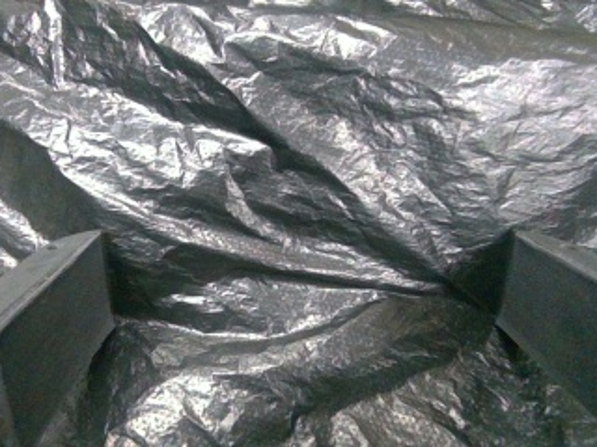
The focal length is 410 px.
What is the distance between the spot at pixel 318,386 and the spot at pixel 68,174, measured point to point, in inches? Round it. Roughly 3 inches in a straight line.
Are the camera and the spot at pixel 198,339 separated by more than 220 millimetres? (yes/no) No.
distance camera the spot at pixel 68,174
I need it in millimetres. Looks like 97 millimetres.
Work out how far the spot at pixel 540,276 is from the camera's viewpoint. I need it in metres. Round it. The depth is 0.08 metres.
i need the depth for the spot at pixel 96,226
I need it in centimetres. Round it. 9 centimetres, roughly.
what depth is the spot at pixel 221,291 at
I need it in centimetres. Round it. It's roughly 10 centimetres from the lens.
